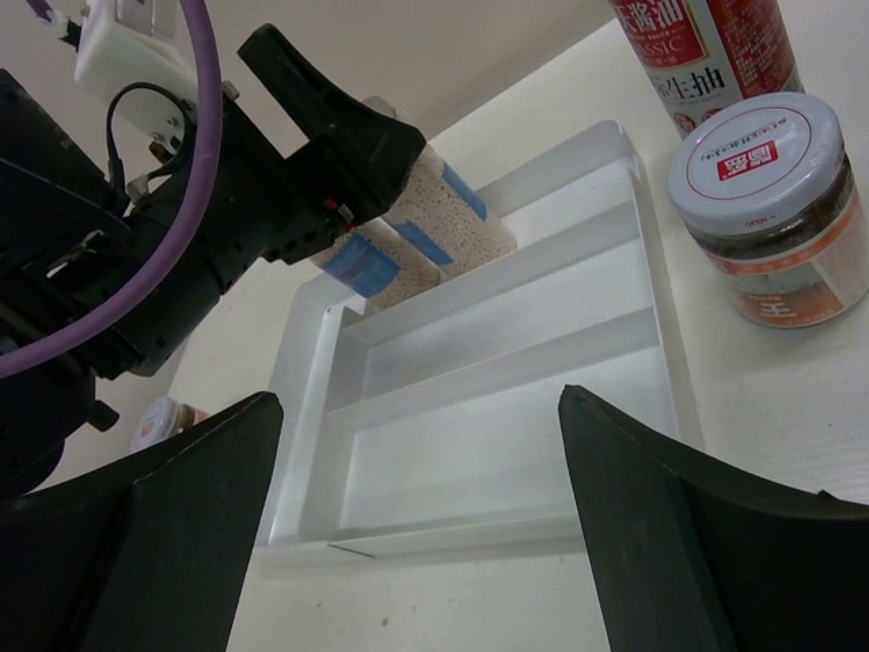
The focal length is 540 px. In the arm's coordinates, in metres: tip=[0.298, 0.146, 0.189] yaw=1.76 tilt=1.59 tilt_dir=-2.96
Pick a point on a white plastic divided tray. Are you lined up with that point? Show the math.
White plastic divided tray: at (421, 440)
Spot straight below the gripper: (668, 550)
Gap right in the image ≈ -0.148 m
Gap up in the image ≈ 0.110 m
Image right, in the arm's axes = (cos(yaw), sin(yaw)) = (cos(1.76), sin(1.76)) = (-0.188, 0.982)
Image up, in the arm's axes = (-sin(yaw), cos(yaw)) = (-0.982, -0.188)
Move = gap right × image right + gap up × image up = -0.148 × (-0.188, 0.982) + 0.110 × (-0.982, -0.188) = (-0.080, -0.166) m
Target = tip + move = (0.298, 0.146) + (-0.080, -0.166) = (0.218, -0.020) m
Distance to move = √((-0.080)² + (-0.166)²) = 0.184 m
Lined up (within 0.02 m)? 0.184 ≥ 0.02, so no
